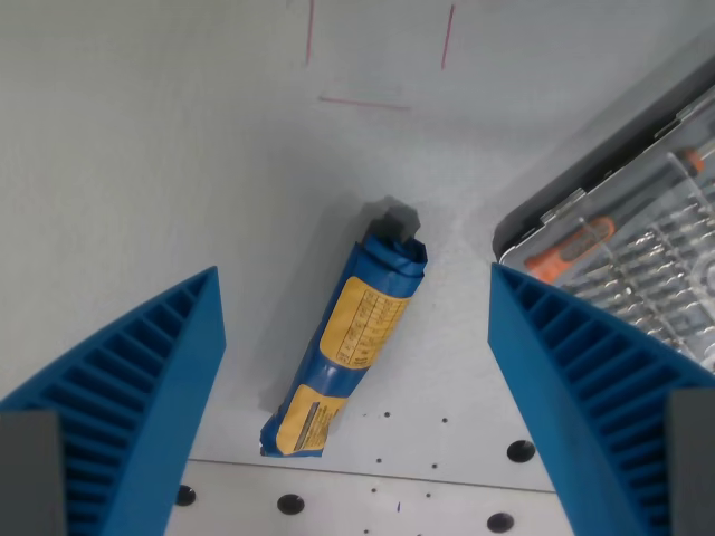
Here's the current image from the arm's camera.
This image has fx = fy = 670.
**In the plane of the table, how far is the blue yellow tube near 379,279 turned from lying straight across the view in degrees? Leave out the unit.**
66

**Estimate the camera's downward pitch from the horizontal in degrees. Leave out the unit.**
64

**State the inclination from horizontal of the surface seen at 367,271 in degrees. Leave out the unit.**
37

